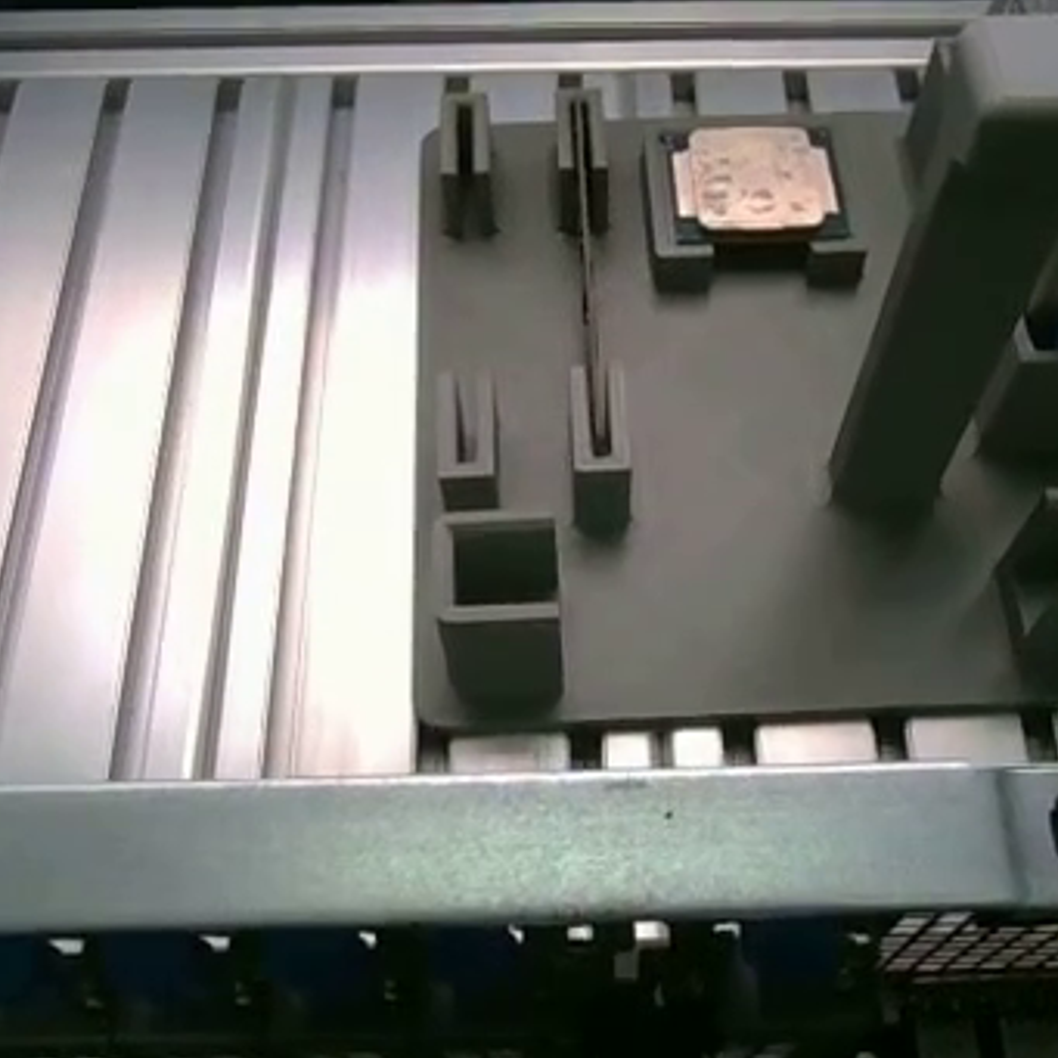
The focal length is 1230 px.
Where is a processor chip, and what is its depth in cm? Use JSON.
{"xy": [746, 181], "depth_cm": 38.7}
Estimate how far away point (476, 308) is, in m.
0.386
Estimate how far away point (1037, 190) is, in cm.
24.1
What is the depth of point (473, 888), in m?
0.130
